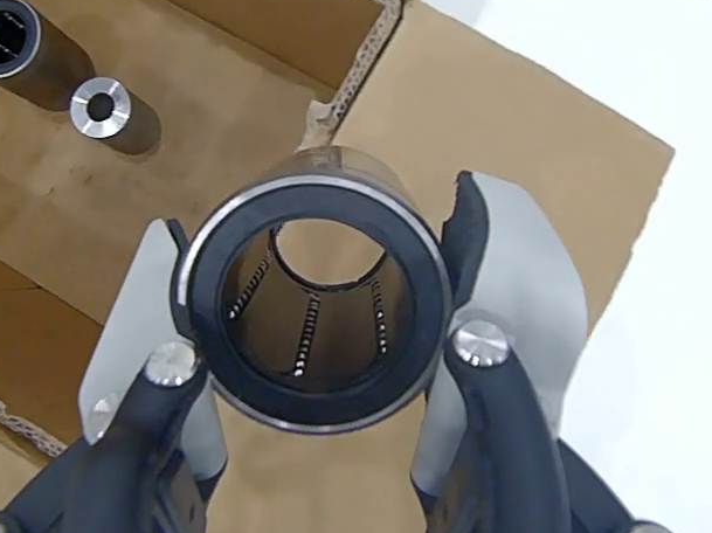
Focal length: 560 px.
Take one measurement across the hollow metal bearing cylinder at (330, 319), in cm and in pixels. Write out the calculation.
True span ~ 4.6 cm
Opposite edges: (245, 188), (391, 412)
Span in pixels = sqrt((391 - 245)**2 + (412 - 188)**2) = 267 px
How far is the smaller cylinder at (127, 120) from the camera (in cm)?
33.6
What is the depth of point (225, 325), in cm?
10.0
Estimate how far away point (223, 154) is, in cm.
37.7
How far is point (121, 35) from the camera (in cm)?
39.1
